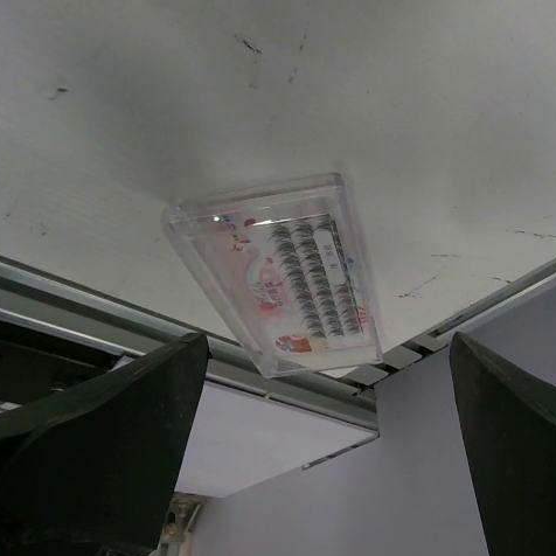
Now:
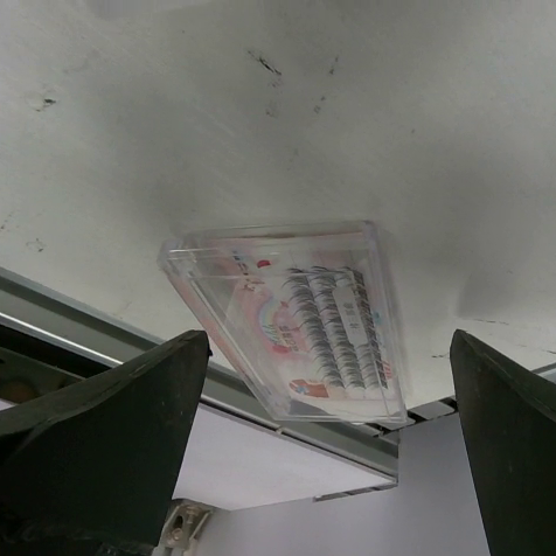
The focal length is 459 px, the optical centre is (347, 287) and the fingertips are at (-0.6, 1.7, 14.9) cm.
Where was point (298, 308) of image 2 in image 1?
[281, 262]
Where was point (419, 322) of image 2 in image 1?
[386, 263]
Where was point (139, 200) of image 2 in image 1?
[140, 173]
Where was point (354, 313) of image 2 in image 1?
[332, 254]
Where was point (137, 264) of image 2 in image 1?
[135, 236]
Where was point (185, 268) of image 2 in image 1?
[183, 232]
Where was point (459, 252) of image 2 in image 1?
[413, 194]
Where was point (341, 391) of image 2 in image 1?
[322, 343]
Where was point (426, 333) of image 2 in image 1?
[393, 272]
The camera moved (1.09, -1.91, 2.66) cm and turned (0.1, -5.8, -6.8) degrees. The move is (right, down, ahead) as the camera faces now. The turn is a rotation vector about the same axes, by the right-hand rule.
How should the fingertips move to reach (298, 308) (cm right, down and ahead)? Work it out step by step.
In image 1: (281, 262)
Lens distortion: small
Corrected for the turn = (281, 262) rotated by (-0.1, 5.8, 6.8) degrees = (331, 258)
Parallax in y = 258 - 308 = -50 px
Pixels from centre = 258 - 287 = -29 px
Depth = (focal length * move down - pixels from centre * move ahead) / parallax = (459 * (-1.91) - (-29) * 2.66) / (-50) = (-876.69 - (-77.14)) / (-50) = -799.55 / (-50) = 16.0 cm
Right of the camera = (x - centre x) * depth / focal length = (298 - 347) * 16.0 / 459 = -1.7 cm
Down from the camera = (y - centre y) * depth / focal length = (308 - 287) * 16.0 / 459 = 0.7 cm
Offset = (right, down, depth) - fingertips = (-1.7, 0.7, 16.0) - (-0.6, 1.7, 14.9) = (-1.1, -1.0, 1.1) cm
Between the fingers? maybe
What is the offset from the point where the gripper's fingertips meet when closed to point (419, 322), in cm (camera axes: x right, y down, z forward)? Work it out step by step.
In image 1: (386, 263)
Lens distortion: small
Corrected for the turn = (386, 263) rotated by (-0.1, 5.8, 6.8) degrees = (436, 271)
Parallax in y = 271 - 322 = -51 px
Pixels from centre = 271 - 287 = -16 px
Depth = (focal length * move down - pixels from centre * move ahead) / parallax = (459 * (-1.91) - (-16) * 2.66) / (-51) = (-876.69 - (-42.56)) / (-51) = -834.13 / (-51) = 16.4 cm
Right of the camera = (x - centre x) * depth / focal length = (419 - 347) * 16.4 / 459 = 2.6 cm
Down from the camera = (y - centre y) * depth / focal length = (322 - 287) * 16.4 / 459 = 1.3 cm
Offset = (right, down, depth) - fingertips = (2.6, 1.3, 16.4) - (-0.6, 1.7, 14.9) = (3.2, -0.4, 1.5) cm
Between the fingers? maybe
